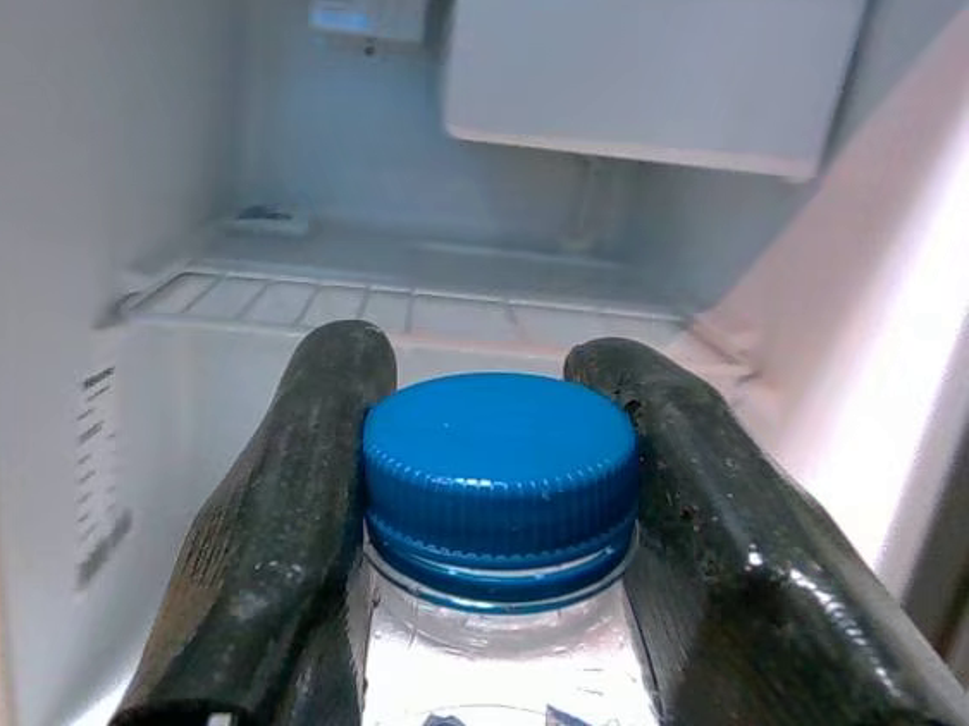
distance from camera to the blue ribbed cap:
6.4 centimeters
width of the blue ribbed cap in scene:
2.7 centimeters
